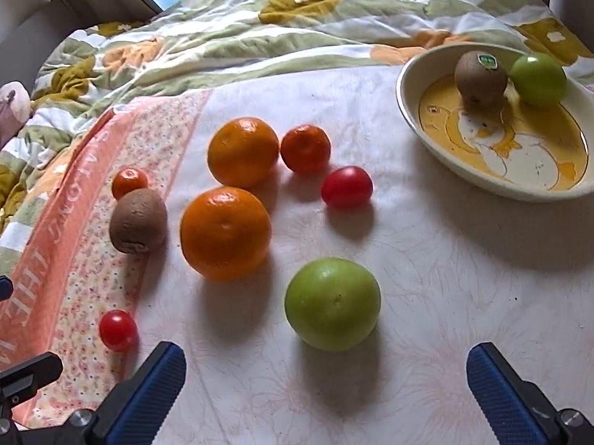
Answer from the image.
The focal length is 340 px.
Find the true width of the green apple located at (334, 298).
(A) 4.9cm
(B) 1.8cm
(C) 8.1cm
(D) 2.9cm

(A)

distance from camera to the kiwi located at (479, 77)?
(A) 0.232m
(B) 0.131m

(A)

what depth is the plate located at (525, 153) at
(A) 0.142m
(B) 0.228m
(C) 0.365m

(B)

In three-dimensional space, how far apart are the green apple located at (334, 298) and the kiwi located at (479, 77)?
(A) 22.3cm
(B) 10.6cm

(A)

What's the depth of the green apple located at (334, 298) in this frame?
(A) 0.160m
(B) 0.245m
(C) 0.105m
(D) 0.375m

(A)

